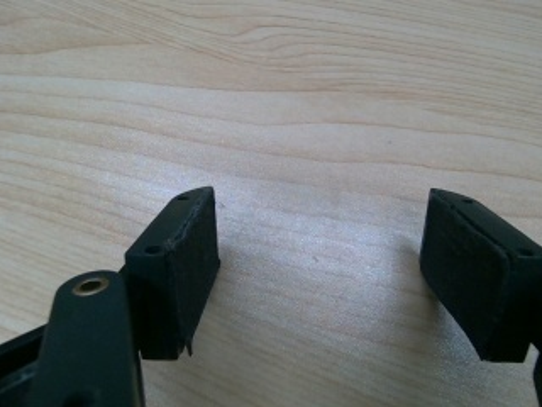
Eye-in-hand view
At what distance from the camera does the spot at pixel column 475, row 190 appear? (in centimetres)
approximately 12.0 cm

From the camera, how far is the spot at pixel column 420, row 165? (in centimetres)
approximately 12.5 cm

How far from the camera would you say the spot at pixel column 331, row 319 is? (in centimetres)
approximately 10.3 cm

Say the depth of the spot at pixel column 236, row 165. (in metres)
approximately 0.128 m

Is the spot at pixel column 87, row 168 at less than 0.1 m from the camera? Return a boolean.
false

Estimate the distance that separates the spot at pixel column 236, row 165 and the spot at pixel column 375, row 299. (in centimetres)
approximately 6.3 cm

